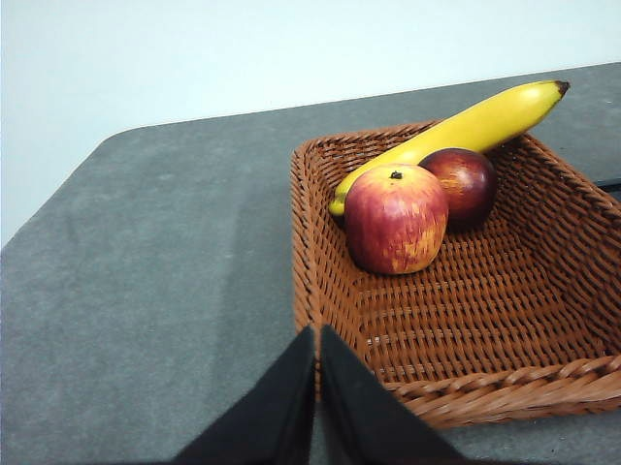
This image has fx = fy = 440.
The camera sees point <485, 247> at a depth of 12.7 inches.
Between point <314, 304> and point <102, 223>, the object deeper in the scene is point <102, 223>.
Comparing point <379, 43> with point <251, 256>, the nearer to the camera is point <251, 256>.
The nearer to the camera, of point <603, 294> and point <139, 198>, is point <603, 294>.
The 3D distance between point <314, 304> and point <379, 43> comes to 21.5 inches.
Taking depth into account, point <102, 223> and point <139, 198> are 2.0 inches apart.
